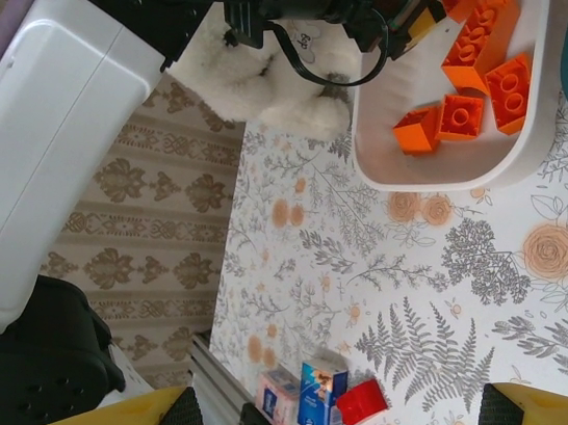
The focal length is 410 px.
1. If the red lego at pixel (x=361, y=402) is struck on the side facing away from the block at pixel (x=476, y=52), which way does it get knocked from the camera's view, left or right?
right
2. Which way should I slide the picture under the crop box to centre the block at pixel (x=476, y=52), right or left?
left
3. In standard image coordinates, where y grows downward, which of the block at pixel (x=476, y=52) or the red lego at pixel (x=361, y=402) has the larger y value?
the red lego
